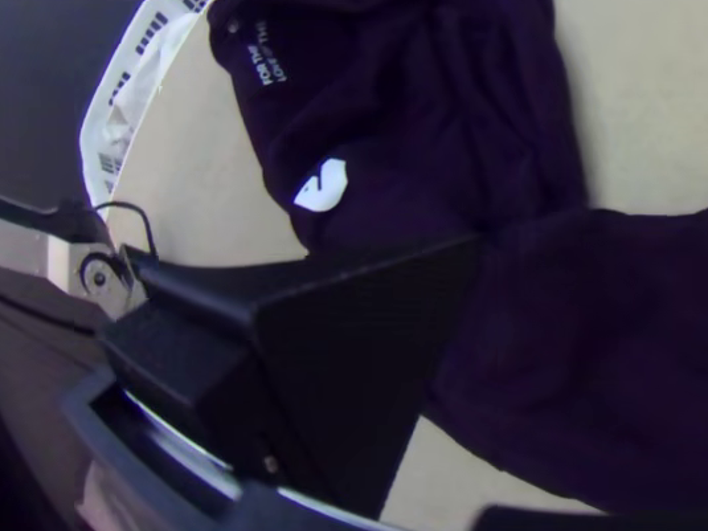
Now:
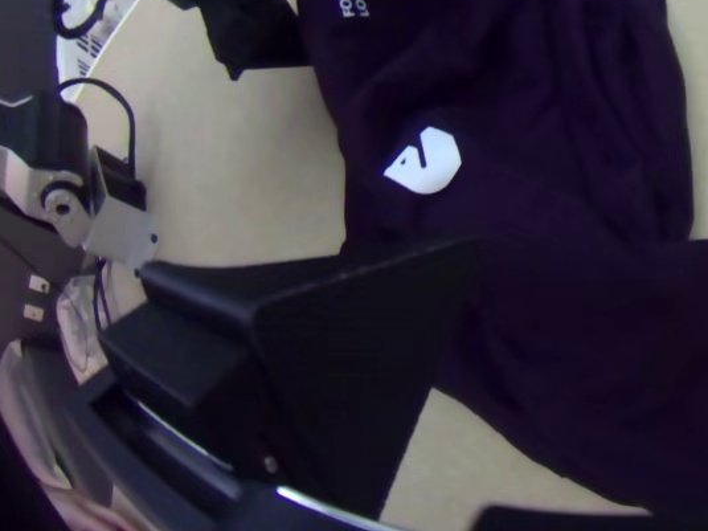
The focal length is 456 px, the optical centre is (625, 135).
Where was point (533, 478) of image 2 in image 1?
[486, 472]
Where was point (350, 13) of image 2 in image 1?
[269, 81]
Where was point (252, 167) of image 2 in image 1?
[242, 232]
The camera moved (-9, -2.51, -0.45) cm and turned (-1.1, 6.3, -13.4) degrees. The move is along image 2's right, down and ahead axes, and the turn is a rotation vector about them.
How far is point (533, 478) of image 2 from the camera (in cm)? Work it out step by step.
Same point in image 1: (486, 472)
Lens distortion: too large to triangulate
Estimated depth ≈ 18.8 cm
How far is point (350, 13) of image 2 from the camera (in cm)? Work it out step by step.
Same point in image 1: (269, 81)
Lens distortion: too large to triangulate
Estimated depth ≈ 21.0 cm
